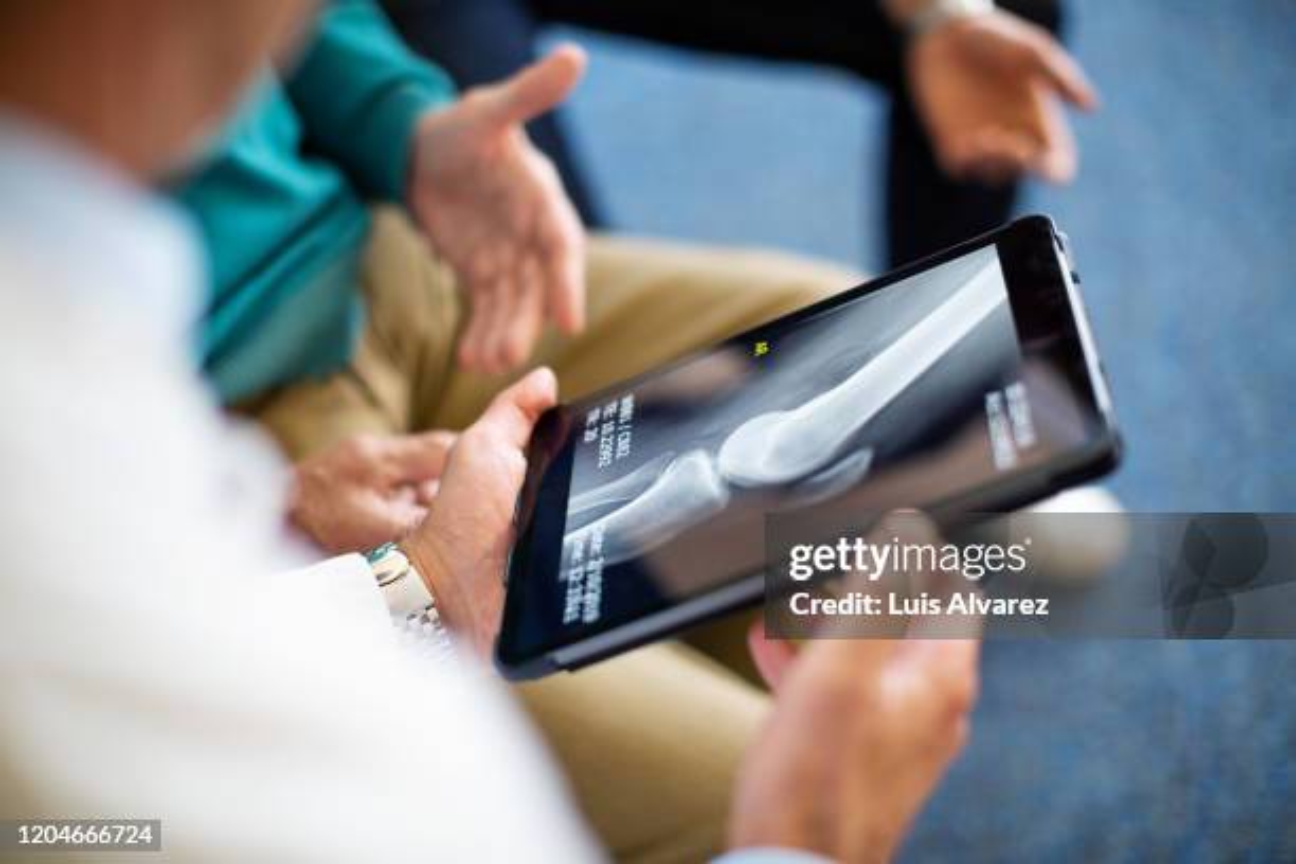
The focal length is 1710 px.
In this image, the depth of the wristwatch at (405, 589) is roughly 65 cm.
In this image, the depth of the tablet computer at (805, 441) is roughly 60 cm.
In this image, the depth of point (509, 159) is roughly 80 cm.
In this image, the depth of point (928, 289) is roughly 63 cm.
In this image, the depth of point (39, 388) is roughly 47 cm.
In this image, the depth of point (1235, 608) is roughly 71 cm.
